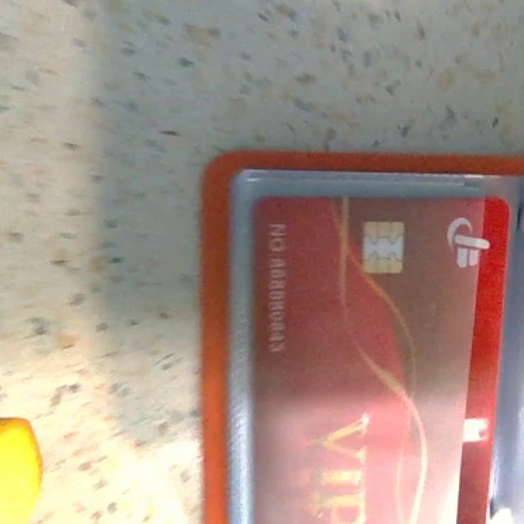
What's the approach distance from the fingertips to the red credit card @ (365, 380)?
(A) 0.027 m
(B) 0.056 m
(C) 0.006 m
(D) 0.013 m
A
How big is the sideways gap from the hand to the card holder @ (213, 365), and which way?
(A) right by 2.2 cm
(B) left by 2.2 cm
B
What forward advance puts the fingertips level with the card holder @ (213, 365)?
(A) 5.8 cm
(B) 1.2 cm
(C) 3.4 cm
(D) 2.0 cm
C
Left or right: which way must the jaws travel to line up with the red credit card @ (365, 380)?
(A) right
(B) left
A
